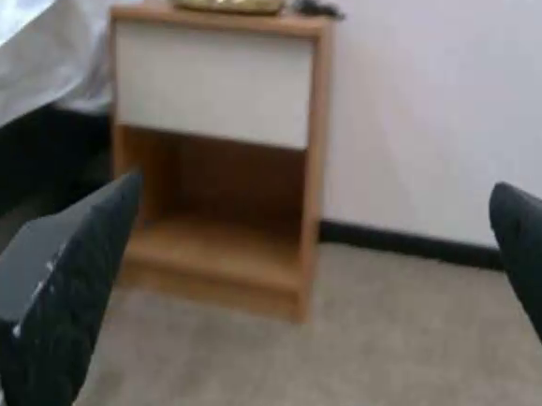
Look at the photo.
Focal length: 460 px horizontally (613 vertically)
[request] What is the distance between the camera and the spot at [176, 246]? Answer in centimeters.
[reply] 99.1 cm
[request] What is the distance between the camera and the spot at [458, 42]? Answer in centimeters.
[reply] 101.6 cm
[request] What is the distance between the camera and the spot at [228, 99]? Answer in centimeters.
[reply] 82.2 cm
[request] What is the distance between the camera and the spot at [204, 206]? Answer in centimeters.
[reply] 116.4 cm
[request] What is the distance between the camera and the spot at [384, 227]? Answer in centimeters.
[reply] 117.1 cm
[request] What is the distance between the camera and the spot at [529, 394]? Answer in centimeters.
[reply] 79.6 cm
